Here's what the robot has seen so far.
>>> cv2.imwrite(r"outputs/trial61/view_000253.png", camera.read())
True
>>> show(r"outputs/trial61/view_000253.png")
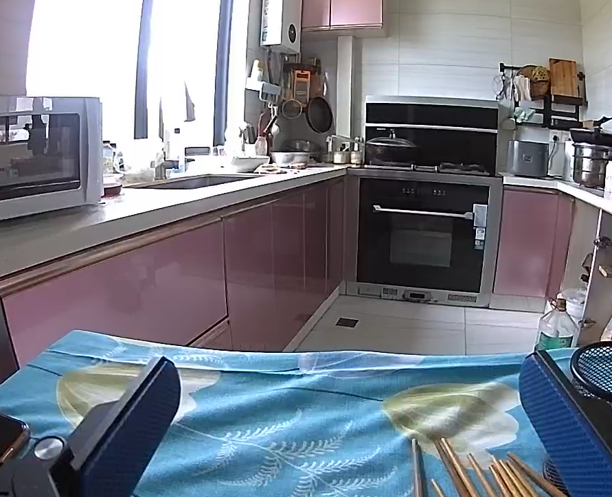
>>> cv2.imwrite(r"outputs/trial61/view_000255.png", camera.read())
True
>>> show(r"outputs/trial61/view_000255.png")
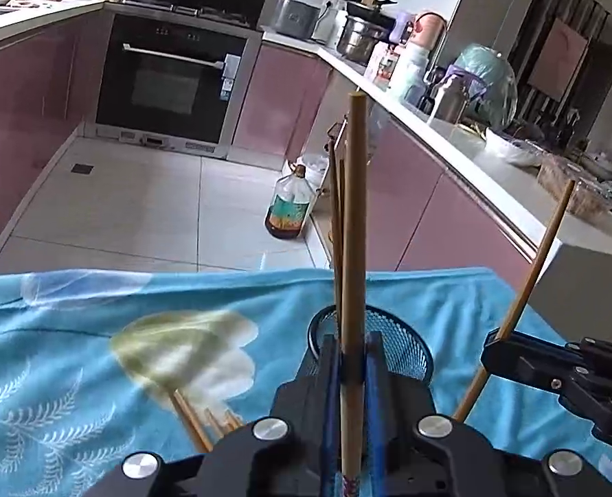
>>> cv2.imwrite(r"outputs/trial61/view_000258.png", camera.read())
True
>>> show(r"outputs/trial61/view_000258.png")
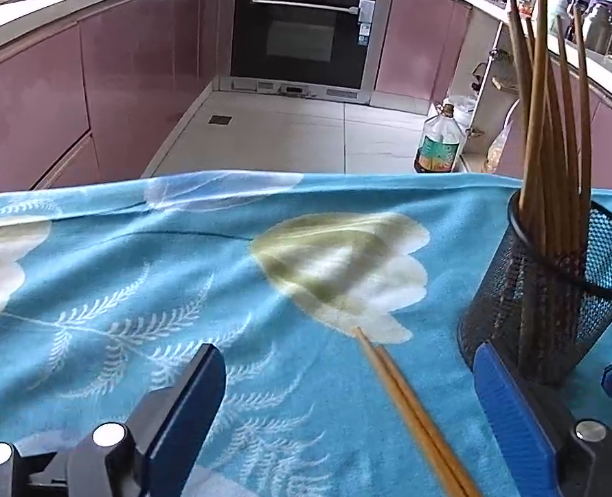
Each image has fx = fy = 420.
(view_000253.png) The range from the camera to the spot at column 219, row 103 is 2.39m.
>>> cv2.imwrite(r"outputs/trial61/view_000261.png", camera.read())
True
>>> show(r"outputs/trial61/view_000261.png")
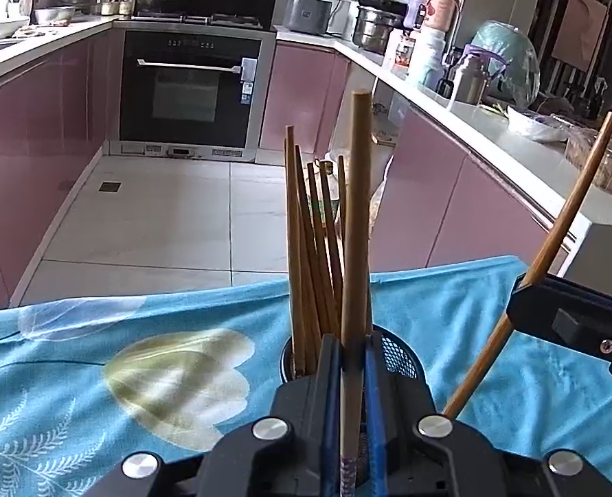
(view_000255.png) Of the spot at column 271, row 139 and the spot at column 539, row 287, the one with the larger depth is the spot at column 271, row 139.
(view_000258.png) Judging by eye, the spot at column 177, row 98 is 1.74m from the camera.
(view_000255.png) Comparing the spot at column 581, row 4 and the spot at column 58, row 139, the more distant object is the spot at column 581, row 4.
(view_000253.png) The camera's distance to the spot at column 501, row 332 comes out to 2.05m.
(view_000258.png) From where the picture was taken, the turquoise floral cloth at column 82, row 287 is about 0.25m away.
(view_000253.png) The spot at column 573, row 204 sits 1.80m from the camera.
